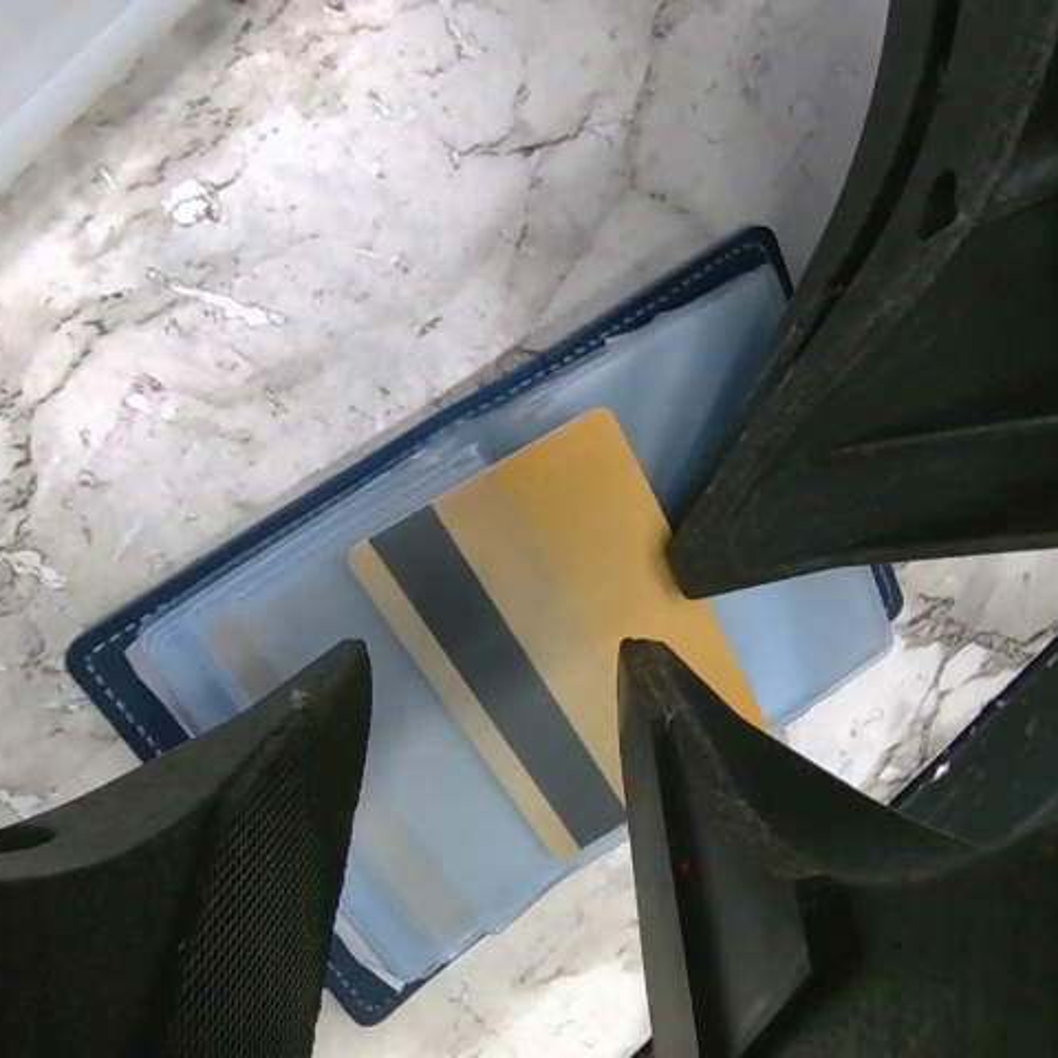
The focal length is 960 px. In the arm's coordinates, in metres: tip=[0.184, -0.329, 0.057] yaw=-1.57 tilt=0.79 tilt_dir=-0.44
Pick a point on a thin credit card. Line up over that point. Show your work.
Thin credit card: pixel (514, 578)
Where the gripper would land: (432, 613)
Error right in the image ≈ 0.015 m
Error up in the image ≈ 0.006 m
Image right, in the arm's axes = (cos(yaw), sin(yaw)) = (cos(-1.57), sin(-1.57)) = (0.001, -1.000)
Image up, in the arm's axes = (-sin(yaw), cos(yaw)) = (1.000, 0.001)
Move = error right × image right + error up × image up = 0.015 × (0.001, -1.000) + 0.006 × (1.000, 0.001) = (0.006, -0.015) m
New position = tip + move = (0.184, -0.329) + (0.006, -0.015) = (0.190, -0.344) m
Length of the move = √(0.006² + (-0.015)²) = 0.016 m
Lined up before moving (within 0.02 m)? 0.016 < 0.02, so yes
